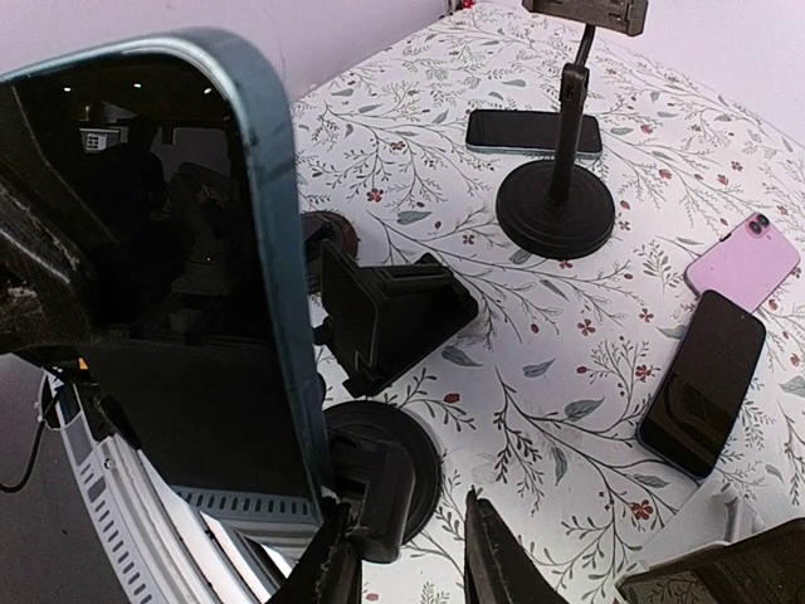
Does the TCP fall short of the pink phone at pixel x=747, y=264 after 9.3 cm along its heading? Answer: yes
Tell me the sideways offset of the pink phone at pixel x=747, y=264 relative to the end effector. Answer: right: 31.6 cm
